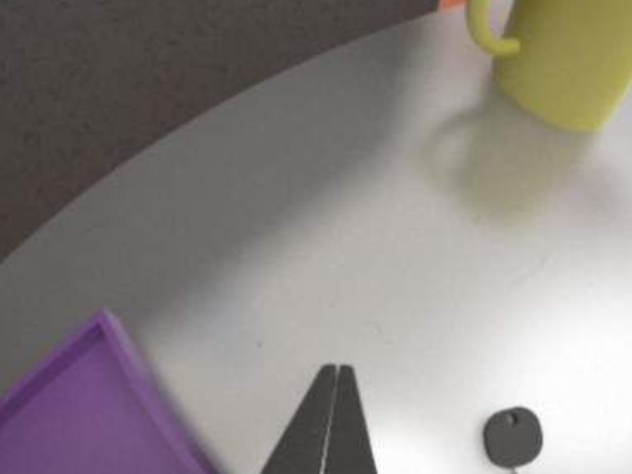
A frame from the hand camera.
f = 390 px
What's the distance to the mug near [576, 15] from the camera position? Tell me briefly. Depth: 12.6 cm.
Is the spot at [175, 167] more distant from the camera than 30 cm? Write 1 for yes and 0 for no. 0
what is distance of the key near [518, 456] to the camera
Answer in a sentence. The key near [518, 456] sits about 9.5 cm away.
How far does the camera sit from the spot at [366, 14]? Tell me briefly. Approximately 41.7 cm.
Calculate the distance from the spot at [202, 218] to the mug near [576, 15]. Tell me briefly. ~18.6 cm
Which one is more in the foreground, the spot at [202, 218] or the spot at [446, 348]? Tell me briefly. The spot at [446, 348], it seems.
Checking: how far is the spot at [611, 92] from my camera right now? Tell me briefly. Maybe 14.8 cm.
